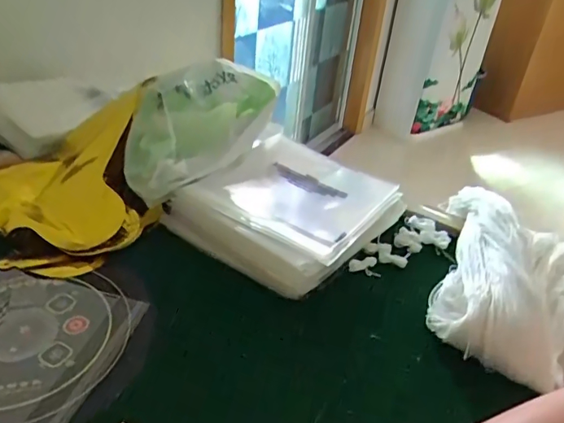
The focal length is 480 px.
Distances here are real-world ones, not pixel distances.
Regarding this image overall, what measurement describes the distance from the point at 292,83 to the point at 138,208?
1.878 meters

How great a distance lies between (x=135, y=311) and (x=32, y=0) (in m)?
1.175

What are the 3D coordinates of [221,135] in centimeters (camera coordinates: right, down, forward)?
(-8.4, -10.7, 66.6)

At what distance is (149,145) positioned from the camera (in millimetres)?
587

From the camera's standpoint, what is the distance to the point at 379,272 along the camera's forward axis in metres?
0.556

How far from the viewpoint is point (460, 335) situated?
0.445 m

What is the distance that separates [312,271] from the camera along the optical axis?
1.625ft

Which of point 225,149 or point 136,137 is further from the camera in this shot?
point 225,149

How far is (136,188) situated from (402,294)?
1.115 ft

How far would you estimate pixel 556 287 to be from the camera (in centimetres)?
51.8

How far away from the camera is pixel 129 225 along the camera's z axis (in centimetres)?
55.8

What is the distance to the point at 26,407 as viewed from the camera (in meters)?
0.379

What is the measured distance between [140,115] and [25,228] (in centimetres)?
18.4

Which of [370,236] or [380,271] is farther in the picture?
[370,236]

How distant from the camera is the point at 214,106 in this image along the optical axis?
26.56 inches

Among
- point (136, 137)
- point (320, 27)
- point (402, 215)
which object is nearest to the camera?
point (136, 137)

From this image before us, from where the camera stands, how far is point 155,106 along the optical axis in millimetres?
601

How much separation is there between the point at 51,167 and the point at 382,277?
17.01 inches

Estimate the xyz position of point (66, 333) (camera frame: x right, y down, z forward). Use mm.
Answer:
(-201, 114, 445)

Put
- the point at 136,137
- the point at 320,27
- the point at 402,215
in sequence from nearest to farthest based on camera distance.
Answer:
the point at 136,137 → the point at 402,215 → the point at 320,27

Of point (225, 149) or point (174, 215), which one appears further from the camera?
point (225, 149)

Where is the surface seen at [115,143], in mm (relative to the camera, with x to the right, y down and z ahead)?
(-204, -83, 583)

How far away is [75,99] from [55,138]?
19.4 centimetres
